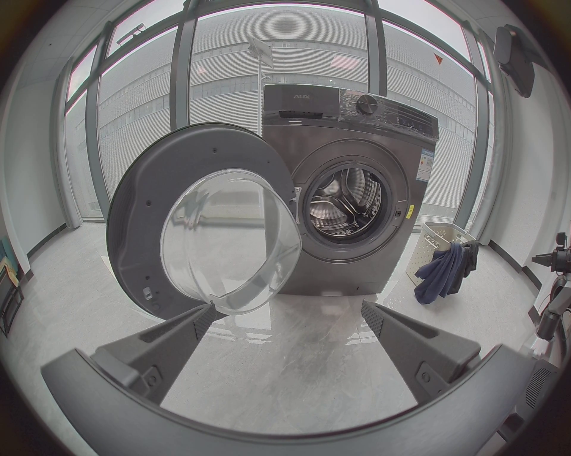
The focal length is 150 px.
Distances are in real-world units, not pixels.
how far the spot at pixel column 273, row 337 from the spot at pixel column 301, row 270 30.7 centimetres
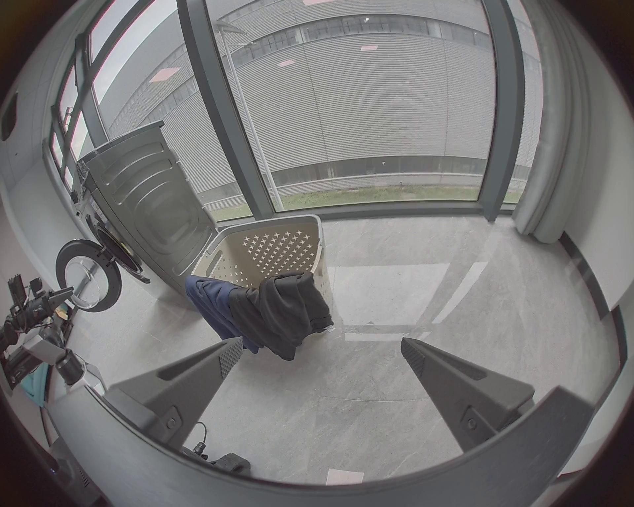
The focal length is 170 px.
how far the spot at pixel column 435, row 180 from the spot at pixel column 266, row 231 101.4 centimetres
